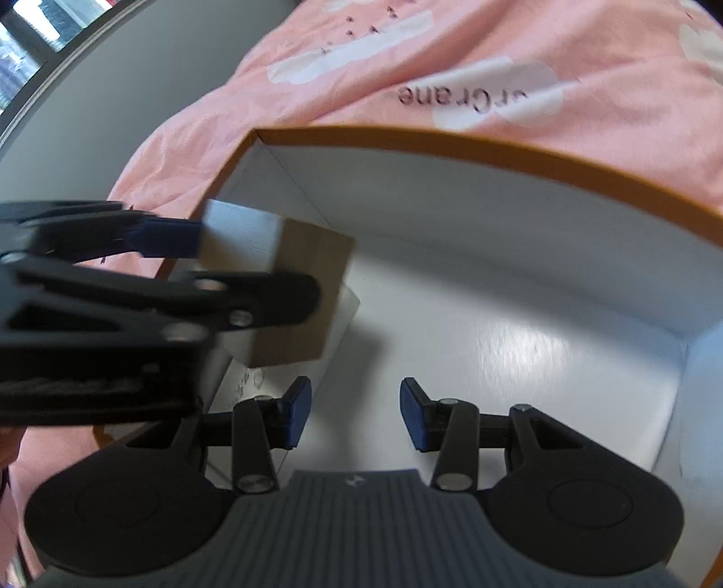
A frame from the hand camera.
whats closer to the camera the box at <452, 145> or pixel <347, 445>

the box at <452, 145>

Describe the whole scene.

An open black gripper at the bottom faces a white, open container with an orange-brown rim. From the left, another black gripper holds a small brown and white box over the container, near another pale box-like object inside it. Pink fabric with white cloud-like shapes and some lettering lies behind the container.

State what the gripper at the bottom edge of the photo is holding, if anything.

Nothing; its jaws are open and empty.

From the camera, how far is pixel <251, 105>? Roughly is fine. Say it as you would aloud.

thirty-three centimetres

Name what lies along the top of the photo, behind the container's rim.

Pink patterned fabric

